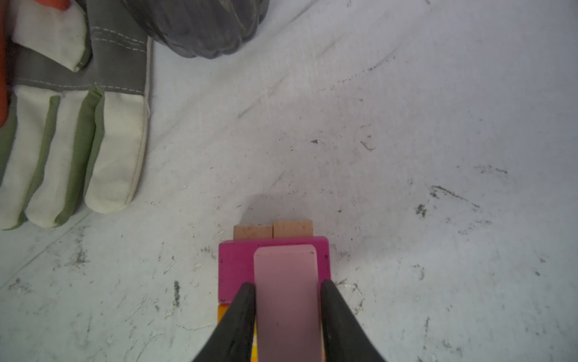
gripper tip distance to the magenta wooden block at (235, 266) (cm)	3.0
